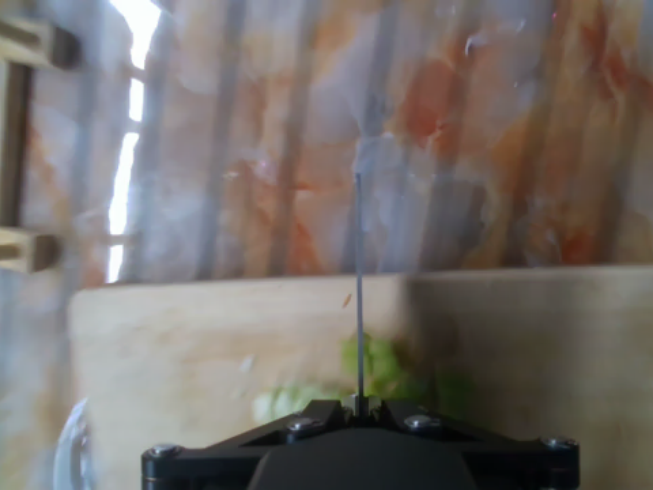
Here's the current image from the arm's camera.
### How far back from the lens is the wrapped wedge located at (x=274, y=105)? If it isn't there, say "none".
none

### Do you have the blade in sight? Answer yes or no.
yes

